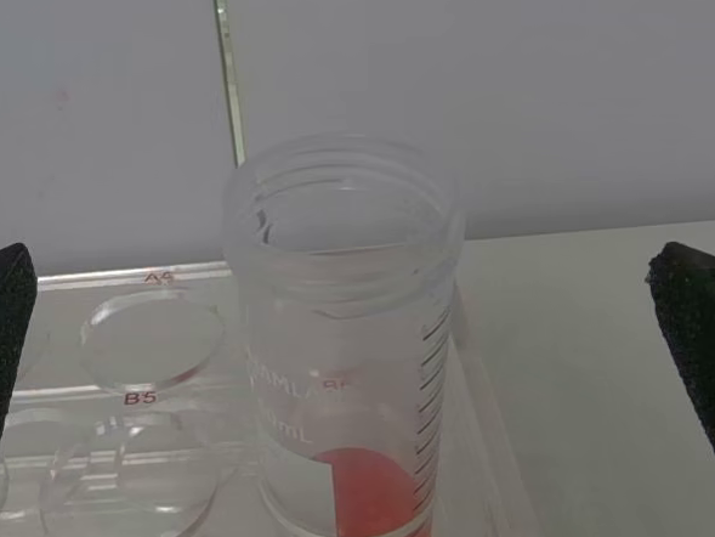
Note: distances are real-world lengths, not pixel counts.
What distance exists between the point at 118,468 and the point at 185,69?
132 mm

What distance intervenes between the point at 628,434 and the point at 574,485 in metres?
0.03

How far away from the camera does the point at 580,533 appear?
0.21m

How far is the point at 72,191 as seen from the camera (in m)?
0.28

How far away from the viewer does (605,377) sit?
10.08 inches

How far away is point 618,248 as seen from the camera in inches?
11.95

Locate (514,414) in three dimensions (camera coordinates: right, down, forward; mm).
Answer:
(48, 45, 247)

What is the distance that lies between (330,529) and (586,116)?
0.713 ft

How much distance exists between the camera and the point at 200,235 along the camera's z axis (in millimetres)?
301

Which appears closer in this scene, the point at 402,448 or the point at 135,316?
the point at 402,448

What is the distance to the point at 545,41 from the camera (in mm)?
275

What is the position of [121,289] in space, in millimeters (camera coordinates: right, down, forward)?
(-91, 8, 294)

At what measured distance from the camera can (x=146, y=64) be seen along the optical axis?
0.849 ft

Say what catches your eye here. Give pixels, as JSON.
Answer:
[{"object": "tube", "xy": [347, 406]}]

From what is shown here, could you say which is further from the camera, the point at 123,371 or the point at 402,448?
the point at 123,371

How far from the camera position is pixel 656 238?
1.010 feet

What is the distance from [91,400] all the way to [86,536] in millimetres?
50
